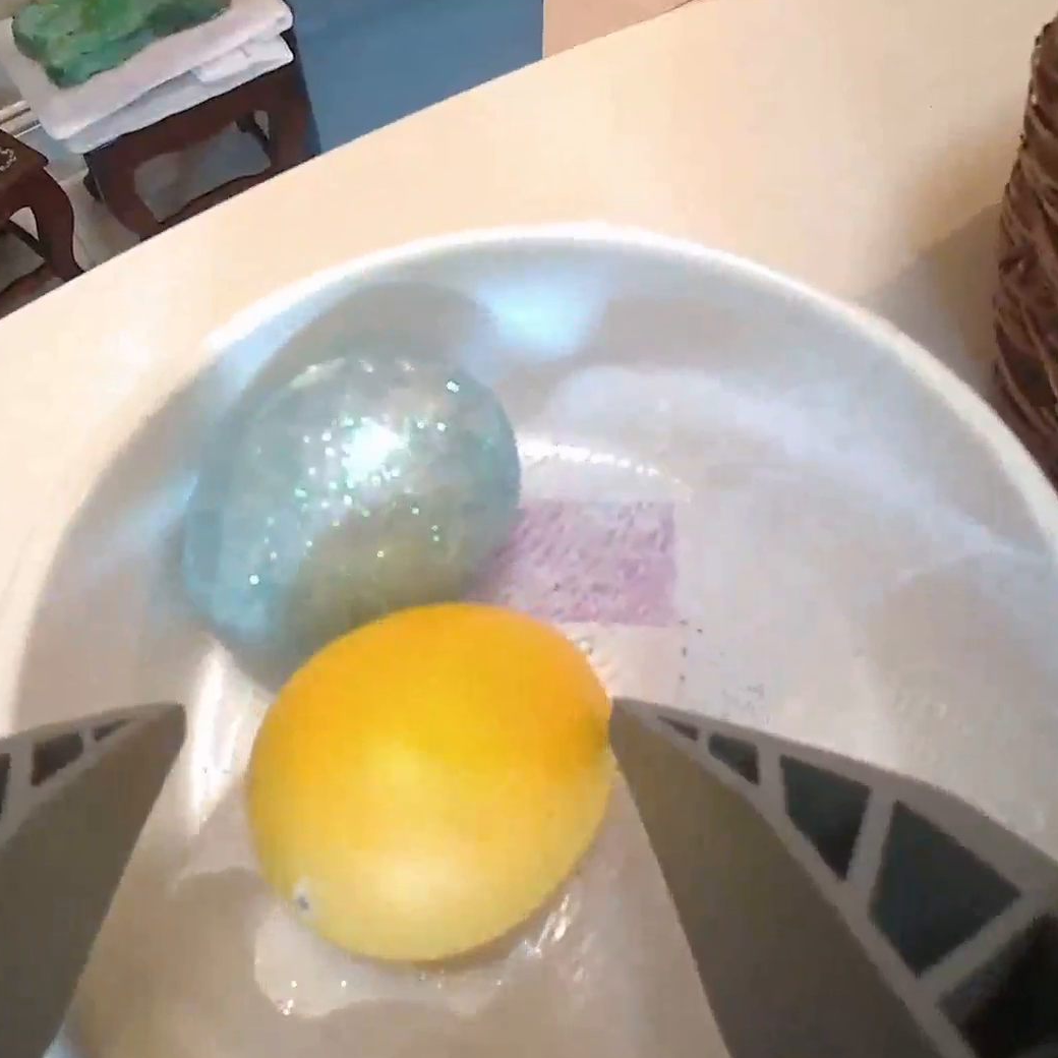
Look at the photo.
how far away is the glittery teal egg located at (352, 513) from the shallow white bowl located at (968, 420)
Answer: roughly 8.2 cm
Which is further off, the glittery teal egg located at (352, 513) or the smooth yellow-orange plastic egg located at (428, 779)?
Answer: The glittery teal egg is deeper.
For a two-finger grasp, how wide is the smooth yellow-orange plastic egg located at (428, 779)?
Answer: 4.5 cm or so.
